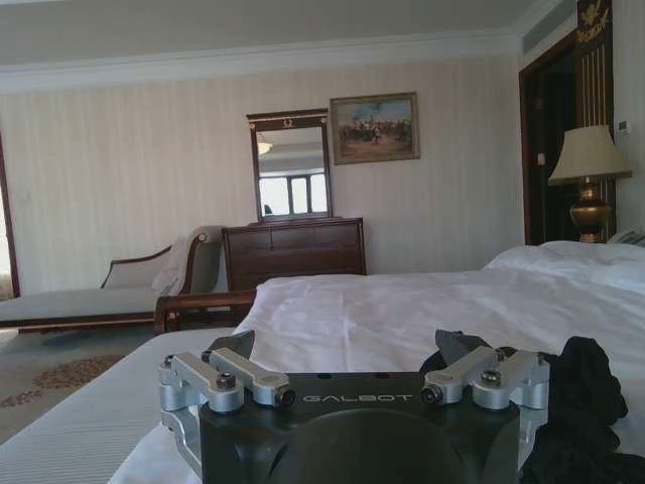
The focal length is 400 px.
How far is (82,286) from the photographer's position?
374.6cm

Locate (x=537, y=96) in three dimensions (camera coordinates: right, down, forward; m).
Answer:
(1.882, -1.330, 3.457)

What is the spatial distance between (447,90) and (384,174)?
0.96 metres

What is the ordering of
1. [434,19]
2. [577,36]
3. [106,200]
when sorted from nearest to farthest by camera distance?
[577,36]
[434,19]
[106,200]

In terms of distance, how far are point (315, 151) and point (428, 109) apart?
1.11 metres

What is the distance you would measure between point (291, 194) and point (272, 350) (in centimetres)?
291.1

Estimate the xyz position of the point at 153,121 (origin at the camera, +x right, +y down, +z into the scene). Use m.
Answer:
(-1.565, -1.163, 3.641)

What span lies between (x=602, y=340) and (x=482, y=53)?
3555mm

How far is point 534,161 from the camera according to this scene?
11.487ft

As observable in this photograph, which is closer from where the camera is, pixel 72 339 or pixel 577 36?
pixel 577 36

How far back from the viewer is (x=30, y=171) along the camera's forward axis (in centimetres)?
366.1

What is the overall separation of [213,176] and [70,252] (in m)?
1.54

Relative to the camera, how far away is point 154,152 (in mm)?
3662

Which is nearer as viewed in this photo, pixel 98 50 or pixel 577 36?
pixel 577 36

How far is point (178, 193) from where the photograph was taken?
369.0 cm

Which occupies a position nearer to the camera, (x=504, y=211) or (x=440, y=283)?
(x=440, y=283)

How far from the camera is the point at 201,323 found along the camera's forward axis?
11.738 ft

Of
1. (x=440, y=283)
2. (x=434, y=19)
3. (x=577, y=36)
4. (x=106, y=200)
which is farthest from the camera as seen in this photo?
(x=106, y=200)

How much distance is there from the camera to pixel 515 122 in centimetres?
362.3

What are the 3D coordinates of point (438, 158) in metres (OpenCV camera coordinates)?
(1.065, -0.820, 3.657)

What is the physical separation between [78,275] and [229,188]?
1.67 meters

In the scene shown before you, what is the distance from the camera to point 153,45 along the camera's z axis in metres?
3.36

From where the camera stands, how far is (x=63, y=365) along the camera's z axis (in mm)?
2724
